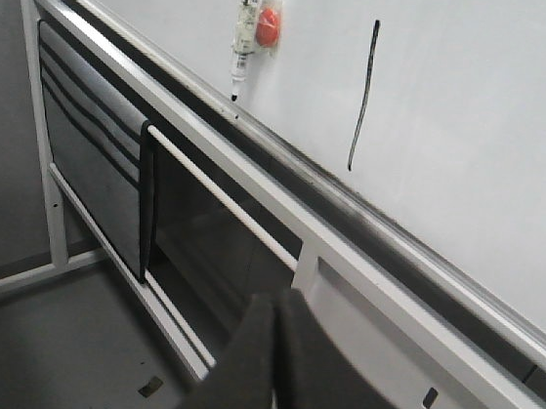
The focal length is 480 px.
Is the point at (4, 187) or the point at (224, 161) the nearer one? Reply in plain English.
The point at (224, 161) is closer to the camera.

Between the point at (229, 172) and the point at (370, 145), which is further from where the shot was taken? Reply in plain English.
Looks like the point at (229, 172).

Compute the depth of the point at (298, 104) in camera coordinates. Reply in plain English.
The point at (298, 104) sits about 38 centimeters away.

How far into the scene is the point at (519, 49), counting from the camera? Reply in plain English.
About 24 centimeters.

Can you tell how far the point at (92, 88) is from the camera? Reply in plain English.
71 centimeters.

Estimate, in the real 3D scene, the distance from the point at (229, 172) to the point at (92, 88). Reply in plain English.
It's about 35 centimeters.

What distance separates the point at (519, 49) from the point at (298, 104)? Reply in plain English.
I get 17 centimeters.

